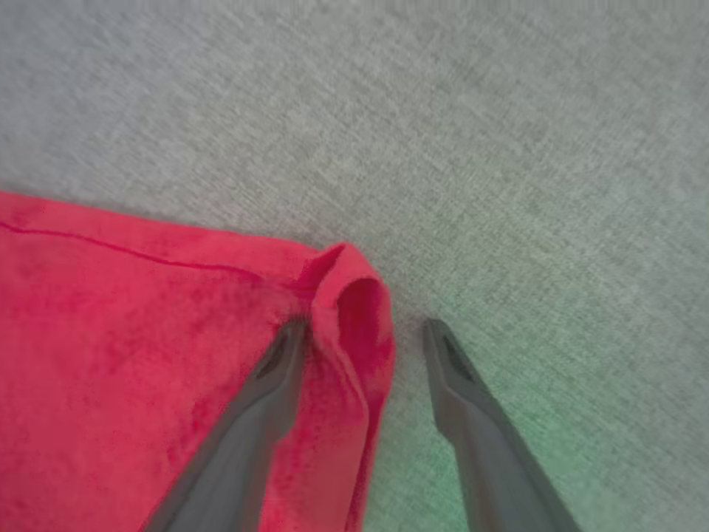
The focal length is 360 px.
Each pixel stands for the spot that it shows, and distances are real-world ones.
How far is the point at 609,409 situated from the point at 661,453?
0.021 metres

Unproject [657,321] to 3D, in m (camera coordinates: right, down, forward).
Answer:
(0.085, 0.015, 0.098)

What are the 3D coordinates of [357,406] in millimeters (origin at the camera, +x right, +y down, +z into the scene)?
(1, 36, 93)

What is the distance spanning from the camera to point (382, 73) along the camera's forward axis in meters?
0.098

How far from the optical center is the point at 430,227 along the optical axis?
0.317ft

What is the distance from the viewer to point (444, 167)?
0.319ft

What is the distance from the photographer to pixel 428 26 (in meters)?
0.099

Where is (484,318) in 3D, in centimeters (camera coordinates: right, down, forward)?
(3.4, 1.4, 9.6)

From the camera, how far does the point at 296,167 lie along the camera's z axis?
96mm

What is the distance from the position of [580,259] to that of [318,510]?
0.097 meters

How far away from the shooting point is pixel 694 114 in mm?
102

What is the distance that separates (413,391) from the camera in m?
0.096

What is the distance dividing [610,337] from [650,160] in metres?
0.052

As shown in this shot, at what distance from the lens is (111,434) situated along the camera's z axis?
0.305ft

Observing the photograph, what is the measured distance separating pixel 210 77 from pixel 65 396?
0.303 feet

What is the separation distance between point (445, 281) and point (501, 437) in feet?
0.135

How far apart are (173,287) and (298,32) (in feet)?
0.249

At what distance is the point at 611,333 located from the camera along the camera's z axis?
3.84 inches
